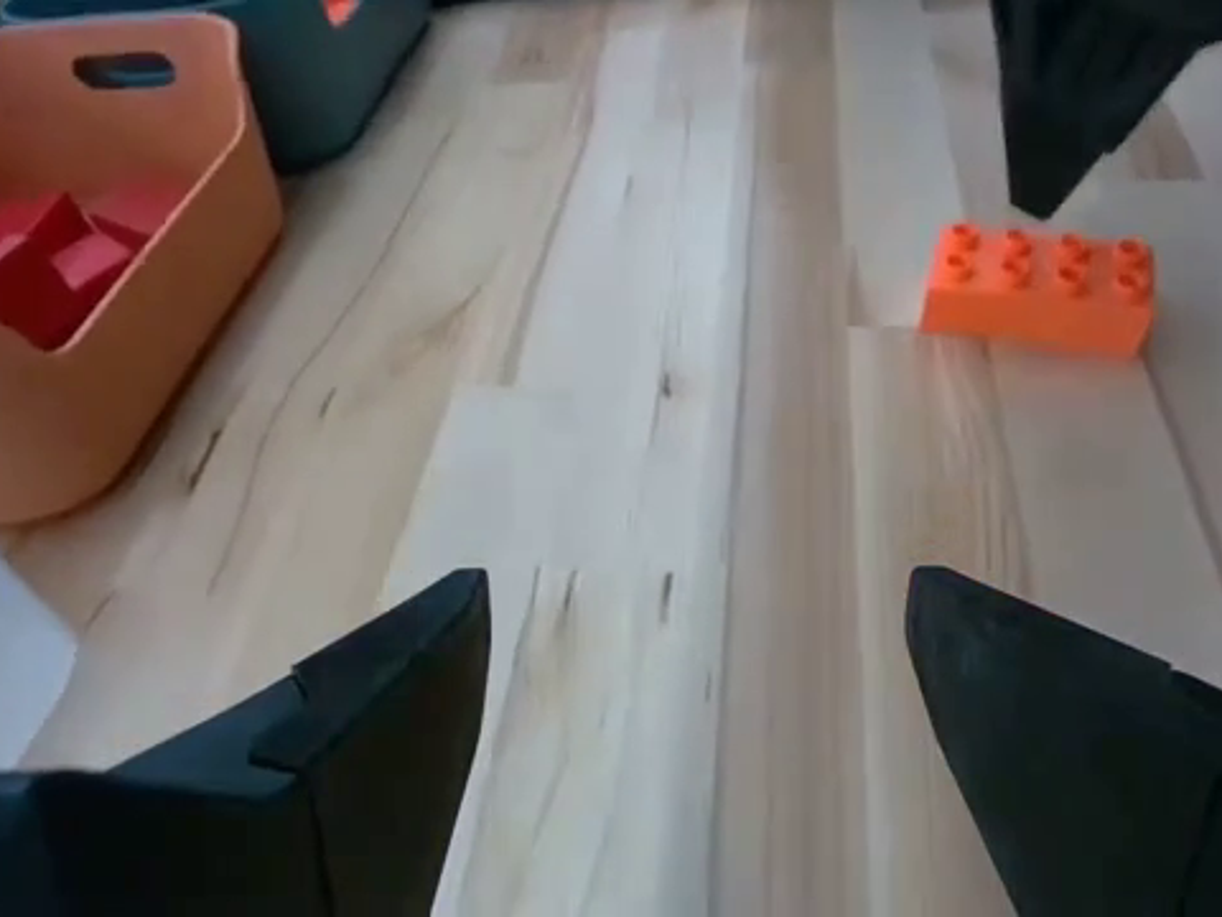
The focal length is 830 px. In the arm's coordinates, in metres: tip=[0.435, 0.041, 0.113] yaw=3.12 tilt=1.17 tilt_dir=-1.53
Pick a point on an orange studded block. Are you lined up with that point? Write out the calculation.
Orange studded block: pixel (1047, 291)
Where the gripper would land if it went straight down: (733, 883)
Error right in the image: about 0.111 m
Error up in the image: about 0.149 m
Image right, in the arm's axes = (cos(yaw), sin(yaw)) = (cos(3.12), sin(3.12)) = (-1.000, 0.022)
Image up, in the arm's axes = (-sin(yaw), cos(yaw)) = (-0.022, -1.000)
Move = error right * image right + error up * image up = 0.111 * (-1.000, 0.022) + 0.149 * (-0.022, -1.000) = (-0.114, -0.147) m
Target = tip + move = (0.435, 0.041) + (-0.114, -0.147) = (0.321, -0.106) m
Distance to move = sqrt((-0.114)^2 + (-0.147)^2) = 0.186 m
Lined up (within 0.02 m)? 0.186 >= 0.02, so no
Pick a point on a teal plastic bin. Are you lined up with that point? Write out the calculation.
Teal plastic bin: pixel (316, 62)
Where the gripper would land if it went straight down: (733, 883)
Error right in the image: about -0.148 m
Error up in the image: about 0.318 m
Image right, in the arm's axes = (cos(yaw), sin(yaw)) = (cos(3.12), sin(3.12)) = (-1.000, 0.022)
Image up, in the arm's axes = (-sin(yaw), cos(yaw)) = (-0.022, -1.000)
Move = error right * image right + error up * image up = -0.148 * (-1.000, 0.022) + 0.318 * (-0.022, -1.000) = (0.141, -0.321) m
Target = tip + move = (0.435, 0.041) + (0.141, -0.321) = (0.576, -0.280) m
Distance to move = sqrt(0.141^2 + (-0.321)^2) = 0.351 m
Lined up (within 0.02 m)? 0.351 >= 0.02, so no
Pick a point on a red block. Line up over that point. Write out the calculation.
Red block: pixel (44, 217)
Where the gripper would land if it went straight down: (733, 883)
Error right in the image: about -0.251 m
Error up in the image: about 0.242 m
Image right, in the arm's axes = (cos(yaw), sin(yaw)) = (cos(3.12), sin(3.12)) = (-1.000, 0.022)
Image up, in the arm's axes = (-sin(yaw), cos(yaw)) = (-0.022, -1.000)
Move = error right * image right + error up * image up = -0.251 * (-1.000, 0.022) + 0.242 * (-0.022, -1.000) = (0.246, -0.248) m
Target = tip + move = (0.435, 0.041) + (0.246, -0.248) = (0.681, -0.207) m
Distance to move = sqrt(0.246^2 + (-0.248)^2) = 0.349 m
Lined up before the move (within 0.02 m)? 0.349 >= 0.02, so no
